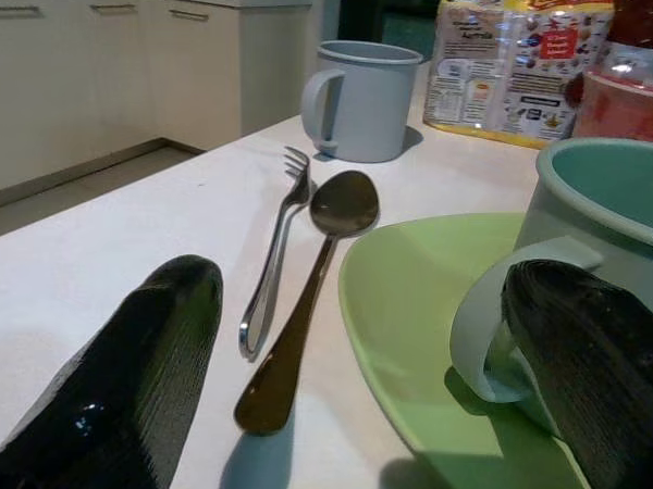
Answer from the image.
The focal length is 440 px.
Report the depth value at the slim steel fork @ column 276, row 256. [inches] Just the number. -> 9.0
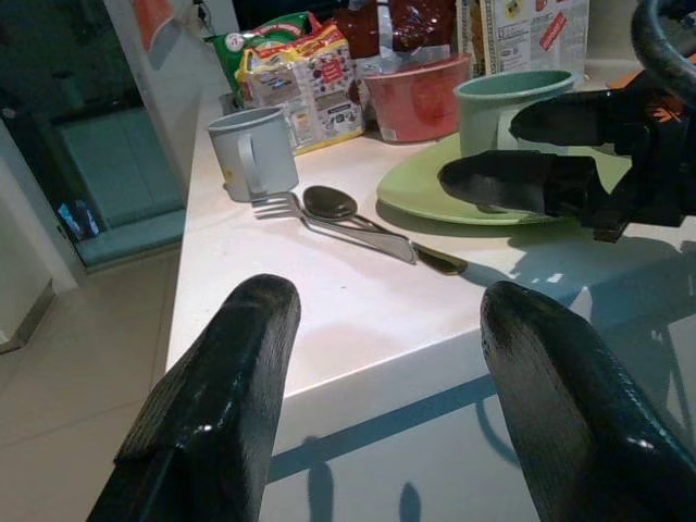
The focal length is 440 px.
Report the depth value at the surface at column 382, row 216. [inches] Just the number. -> 14.2
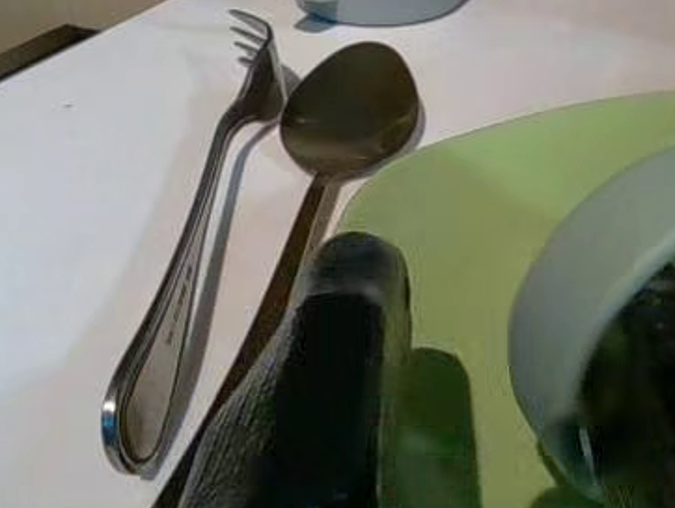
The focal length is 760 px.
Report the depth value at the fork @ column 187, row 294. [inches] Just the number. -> 6.9
